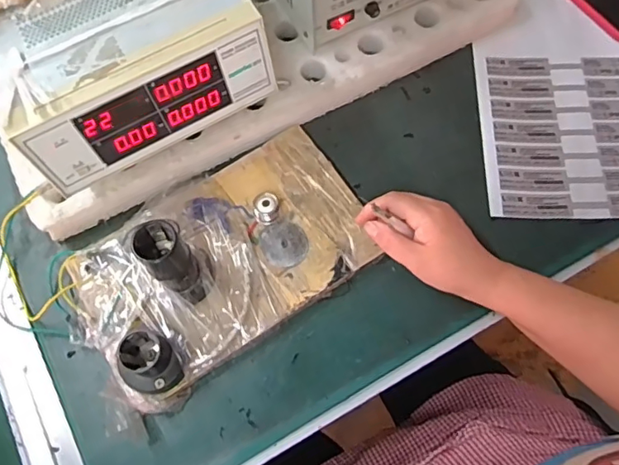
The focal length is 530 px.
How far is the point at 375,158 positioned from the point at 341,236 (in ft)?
0.33

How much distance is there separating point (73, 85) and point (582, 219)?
0.47 meters

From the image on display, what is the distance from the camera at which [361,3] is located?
52.6cm

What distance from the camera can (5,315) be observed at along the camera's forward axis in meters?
0.51

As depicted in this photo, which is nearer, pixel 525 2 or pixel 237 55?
pixel 237 55

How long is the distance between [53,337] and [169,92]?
254mm

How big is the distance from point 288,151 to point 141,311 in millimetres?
210

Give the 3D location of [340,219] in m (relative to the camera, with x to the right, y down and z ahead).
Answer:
(0.031, -0.012, 0.508)

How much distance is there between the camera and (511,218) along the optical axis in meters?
0.51

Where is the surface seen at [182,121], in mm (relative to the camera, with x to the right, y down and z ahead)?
(-110, -96, 458)

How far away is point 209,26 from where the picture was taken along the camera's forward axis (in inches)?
16.35

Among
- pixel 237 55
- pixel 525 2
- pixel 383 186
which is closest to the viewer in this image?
pixel 237 55

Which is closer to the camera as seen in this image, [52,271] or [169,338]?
[169,338]

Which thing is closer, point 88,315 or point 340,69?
point 88,315

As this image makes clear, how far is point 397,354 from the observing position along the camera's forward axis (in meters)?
0.48

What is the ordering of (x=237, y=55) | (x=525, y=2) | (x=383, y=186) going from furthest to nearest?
(x=525, y=2)
(x=383, y=186)
(x=237, y=55)

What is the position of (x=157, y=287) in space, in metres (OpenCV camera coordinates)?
(-0.136, 0.049, 0.475)

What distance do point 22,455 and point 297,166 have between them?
365mm

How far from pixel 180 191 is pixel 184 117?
0.10 meters

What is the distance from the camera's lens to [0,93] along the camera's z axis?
1.309 ft

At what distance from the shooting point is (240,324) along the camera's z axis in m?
0.47

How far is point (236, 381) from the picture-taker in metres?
0.48

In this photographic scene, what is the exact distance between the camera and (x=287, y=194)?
521 millimetres
